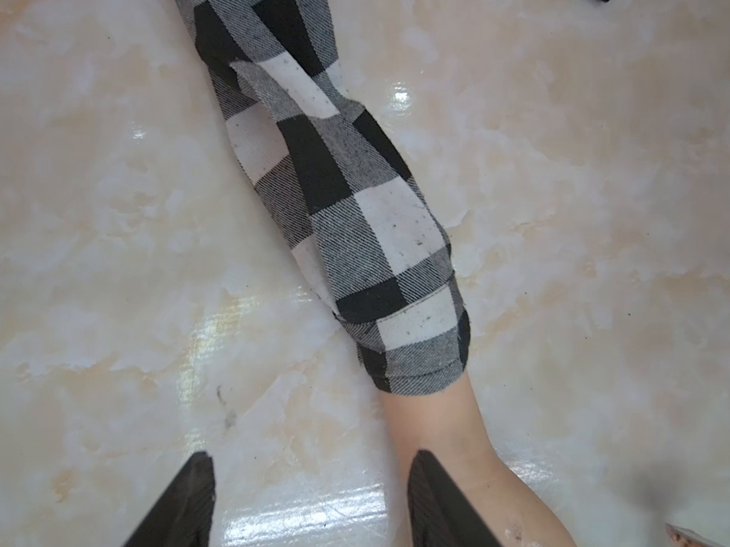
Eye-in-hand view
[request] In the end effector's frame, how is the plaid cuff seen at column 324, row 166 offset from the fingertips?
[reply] Right by 0.003 m, up by 0.039 m, forward by 0.100 m.
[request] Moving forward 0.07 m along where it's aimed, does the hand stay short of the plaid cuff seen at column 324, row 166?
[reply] Yep.
